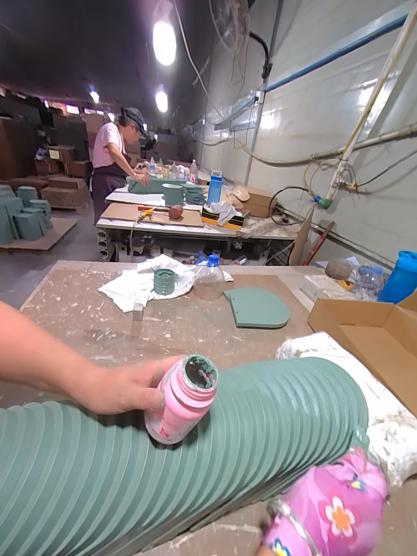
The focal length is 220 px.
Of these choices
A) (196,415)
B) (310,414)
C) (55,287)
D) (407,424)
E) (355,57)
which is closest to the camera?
(196,415)

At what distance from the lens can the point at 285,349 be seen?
0.456m

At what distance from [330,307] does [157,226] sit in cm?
113.6

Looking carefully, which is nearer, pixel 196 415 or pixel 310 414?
pixel 196 415

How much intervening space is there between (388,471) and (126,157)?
2.522 metres

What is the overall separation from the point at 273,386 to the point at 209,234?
1.243 metres

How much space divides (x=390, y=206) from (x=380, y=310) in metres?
0.632

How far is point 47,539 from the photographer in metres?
0.198

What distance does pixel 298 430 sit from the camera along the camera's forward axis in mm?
284

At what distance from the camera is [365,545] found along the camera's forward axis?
209 millimetres

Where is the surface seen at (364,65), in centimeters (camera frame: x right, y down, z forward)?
(75.8, -103.4, 107.1)

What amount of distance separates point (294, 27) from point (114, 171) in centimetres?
171.1

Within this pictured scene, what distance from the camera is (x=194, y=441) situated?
0.253 m

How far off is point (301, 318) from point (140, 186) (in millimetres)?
2149

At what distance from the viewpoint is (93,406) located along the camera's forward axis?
0.237 metres

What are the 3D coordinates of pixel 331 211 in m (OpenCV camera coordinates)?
(0.729, -0.398, 1.311)

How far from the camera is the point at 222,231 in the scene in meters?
1.528

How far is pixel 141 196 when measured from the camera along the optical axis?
2200 millimetres

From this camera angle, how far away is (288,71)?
1595 mm

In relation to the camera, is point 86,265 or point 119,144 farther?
point 119,144

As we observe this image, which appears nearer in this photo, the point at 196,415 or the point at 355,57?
the point at 196,415

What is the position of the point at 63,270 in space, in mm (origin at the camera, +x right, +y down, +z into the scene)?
(-507, -25, 774)

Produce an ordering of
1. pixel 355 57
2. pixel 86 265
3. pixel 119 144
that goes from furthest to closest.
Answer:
pixel 119 144 → pixel 355 57 → pixel 86 265
